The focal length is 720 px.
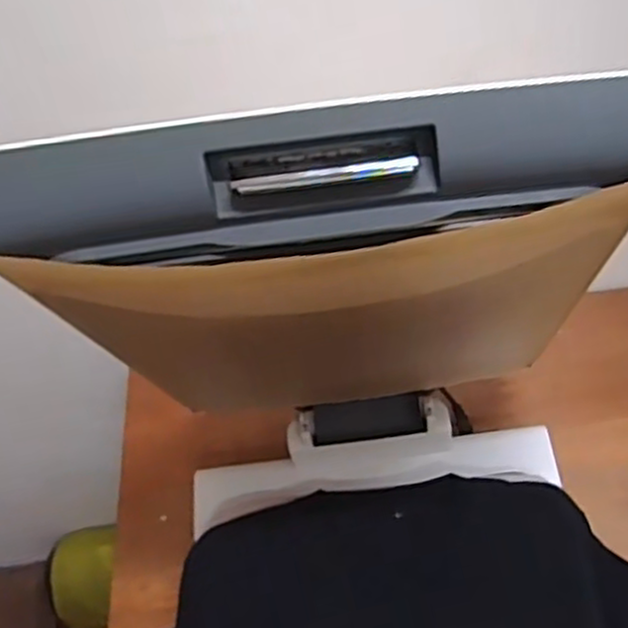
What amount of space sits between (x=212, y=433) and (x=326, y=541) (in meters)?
0.31

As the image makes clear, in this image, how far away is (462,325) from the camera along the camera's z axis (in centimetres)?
72.2

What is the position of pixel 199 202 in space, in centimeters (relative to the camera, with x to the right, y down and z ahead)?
(-6.2, -5.9, 44.7)

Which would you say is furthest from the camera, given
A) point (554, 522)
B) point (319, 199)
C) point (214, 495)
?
point (214, 495)

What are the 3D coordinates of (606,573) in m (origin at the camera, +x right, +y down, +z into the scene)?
(0.327, 0.285, 0.738)

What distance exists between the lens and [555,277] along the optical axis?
0.63 meters

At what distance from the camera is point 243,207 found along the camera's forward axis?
1.498 feet

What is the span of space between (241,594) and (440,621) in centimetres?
20.5

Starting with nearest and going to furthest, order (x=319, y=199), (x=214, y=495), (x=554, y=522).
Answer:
(x=319, y=199), (x=554, y=522), (x=214, y=495)

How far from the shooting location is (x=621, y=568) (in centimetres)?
76.1

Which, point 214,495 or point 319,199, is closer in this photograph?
point 319,199

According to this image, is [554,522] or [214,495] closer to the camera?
[554,522]

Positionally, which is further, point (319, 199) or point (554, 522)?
point (554, 522)

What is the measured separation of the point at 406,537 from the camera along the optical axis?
2.408 feet

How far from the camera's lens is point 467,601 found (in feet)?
2.25

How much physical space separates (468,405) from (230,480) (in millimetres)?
334

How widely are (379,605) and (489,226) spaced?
1.376 ft

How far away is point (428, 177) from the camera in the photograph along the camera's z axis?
0.45m

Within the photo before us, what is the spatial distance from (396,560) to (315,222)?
411 millimetres

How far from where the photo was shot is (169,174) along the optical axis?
0.45 metres

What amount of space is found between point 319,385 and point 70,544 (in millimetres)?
972

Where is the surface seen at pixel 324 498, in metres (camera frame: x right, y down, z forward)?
(0.011, 0.198, 0.764)

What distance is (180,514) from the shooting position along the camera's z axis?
912 millimetres
